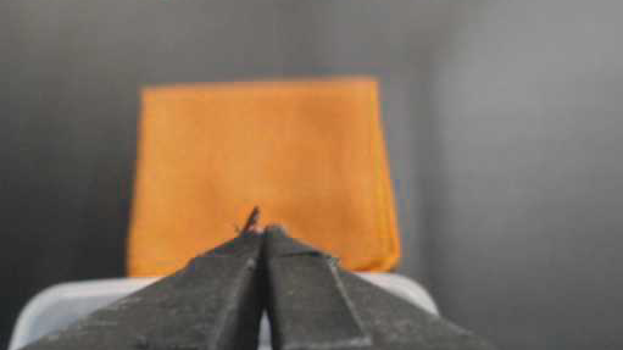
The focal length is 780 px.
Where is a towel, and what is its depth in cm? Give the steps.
Pixel: (263, 151)
Opposite edges: (136, 178), (389, 174)
Apparent span = √((389 − 136)² + (178 − 174)²) = 253 px
Actual span ≈ 15.9 cm
Depth = focal length × actual span / apparent span = 780 × 15.9 / 253 = 49.0 cm
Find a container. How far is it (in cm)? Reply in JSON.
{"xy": [415, 287], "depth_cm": 38.6}
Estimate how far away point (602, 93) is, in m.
0.518
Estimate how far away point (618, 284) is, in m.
0.455
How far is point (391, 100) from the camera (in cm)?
51.7
